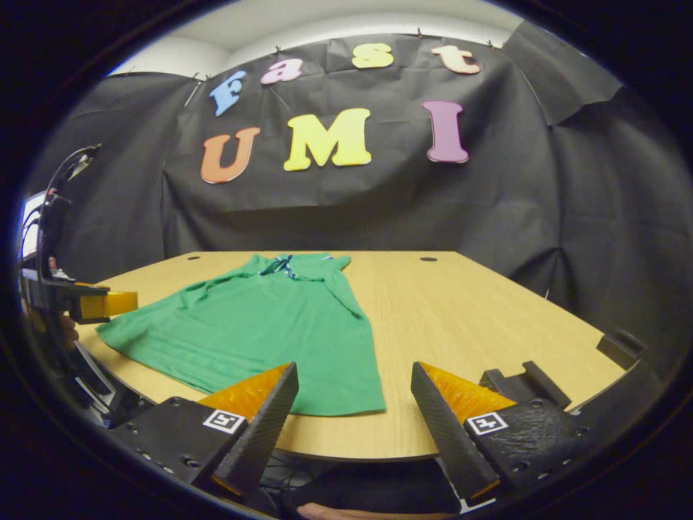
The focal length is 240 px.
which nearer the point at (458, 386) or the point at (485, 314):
The point at (458, 386).
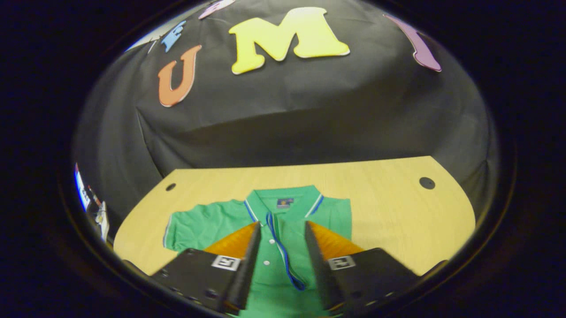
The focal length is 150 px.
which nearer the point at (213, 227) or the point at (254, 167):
The point at (213, 227).
